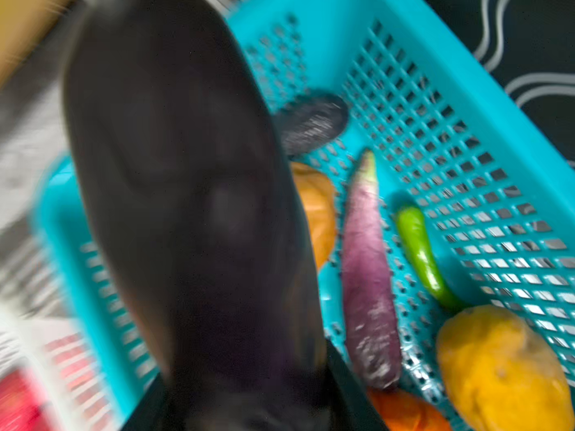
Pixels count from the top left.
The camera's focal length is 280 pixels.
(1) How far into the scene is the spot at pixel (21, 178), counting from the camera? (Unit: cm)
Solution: 28.1
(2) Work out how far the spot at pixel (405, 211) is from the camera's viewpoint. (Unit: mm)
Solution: 232
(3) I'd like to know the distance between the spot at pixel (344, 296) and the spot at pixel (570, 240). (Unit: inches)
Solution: 5.0
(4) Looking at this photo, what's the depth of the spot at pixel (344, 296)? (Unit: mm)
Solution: 225
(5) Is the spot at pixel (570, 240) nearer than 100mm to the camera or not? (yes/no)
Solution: No.
